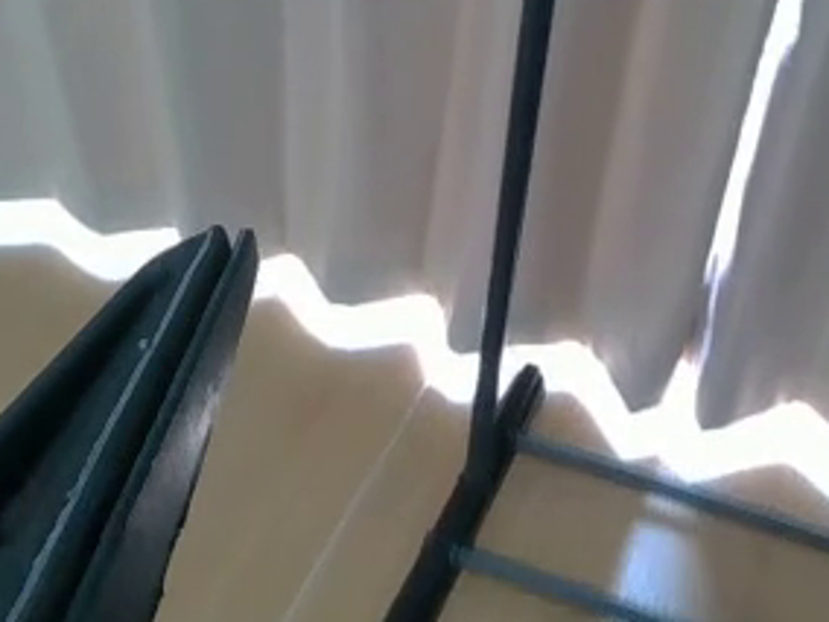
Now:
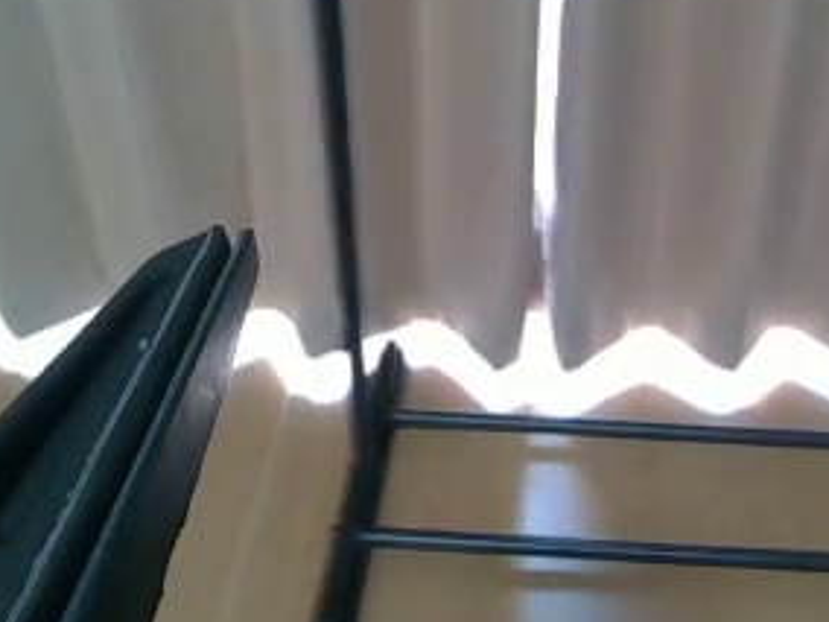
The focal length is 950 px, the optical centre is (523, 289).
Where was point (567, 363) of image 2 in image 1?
[707, 421]
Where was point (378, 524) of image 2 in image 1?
[475, 542]
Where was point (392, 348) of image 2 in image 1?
[531, 368]
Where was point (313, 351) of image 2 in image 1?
[457, 348]
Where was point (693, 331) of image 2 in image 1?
out of view
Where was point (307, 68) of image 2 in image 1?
[510, 73]
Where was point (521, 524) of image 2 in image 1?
[618, 584]
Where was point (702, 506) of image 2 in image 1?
[814, 613]
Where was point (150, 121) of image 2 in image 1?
[351, 94]
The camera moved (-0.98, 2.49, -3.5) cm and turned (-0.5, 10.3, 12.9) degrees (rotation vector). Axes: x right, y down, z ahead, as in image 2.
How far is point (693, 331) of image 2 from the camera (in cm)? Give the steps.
Match in image 1: out of view, so can't triangulate
Depth ≈ 103.8 cm
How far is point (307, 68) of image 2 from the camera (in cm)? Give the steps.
Match in image 1: (510, 73)
Lens distortion: small
Without the rotation = (510, 73) rotated by (0.5, -10.3, -12.9) degrees = (287, 87)
Shift in x = 287 - 307 = -20 px
Pixels from centre = 287 - 523 = -236 px
Depth = (focal length * move right - pixels from centre * move ahead) / shift = (950 * (-0.98) - (-236) * (-3.5)) / (-20) = (-931 - 826) / (-20) = -1757 / (-20) = 87.8 cm
